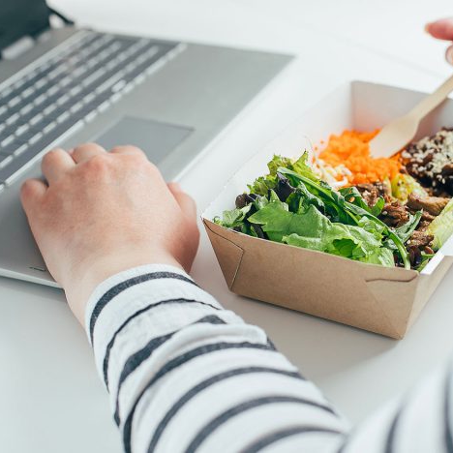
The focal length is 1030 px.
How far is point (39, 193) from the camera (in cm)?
61.4
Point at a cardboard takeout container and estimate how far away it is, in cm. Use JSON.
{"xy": [340, 273], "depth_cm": 52.4}
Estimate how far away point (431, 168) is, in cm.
64.4
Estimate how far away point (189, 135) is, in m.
0.707
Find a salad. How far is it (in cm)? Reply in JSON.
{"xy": [370, 197], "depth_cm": 60.5}
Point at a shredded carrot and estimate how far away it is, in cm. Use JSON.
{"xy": [359, 158], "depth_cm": 64.9}
